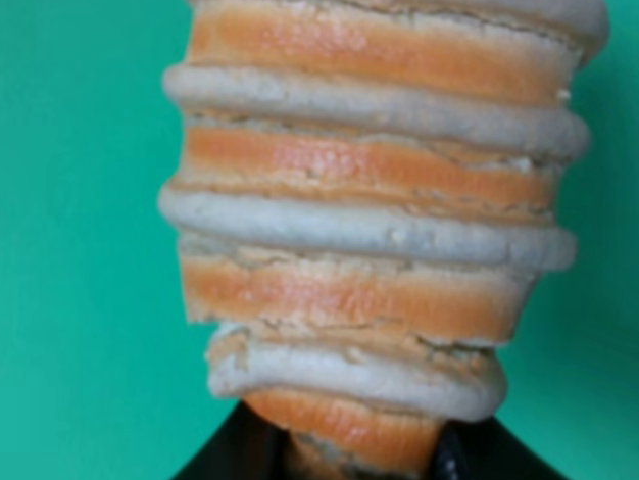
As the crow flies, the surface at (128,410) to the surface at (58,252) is 9cm.
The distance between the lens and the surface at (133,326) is 31cm.
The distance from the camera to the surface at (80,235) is 32cm.
